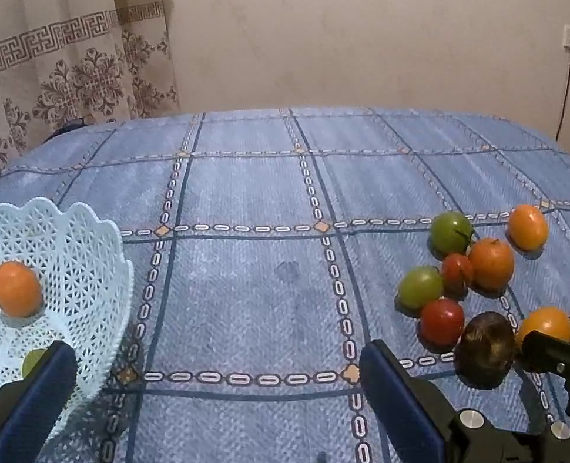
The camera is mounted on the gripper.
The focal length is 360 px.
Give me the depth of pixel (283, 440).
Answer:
That's 15.6 centimetres.
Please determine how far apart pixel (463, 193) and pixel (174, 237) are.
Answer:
27.5 centimetres or so.
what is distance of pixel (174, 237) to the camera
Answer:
26.8 centimetres, roughly.
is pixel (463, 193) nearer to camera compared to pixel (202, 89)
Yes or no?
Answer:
yes
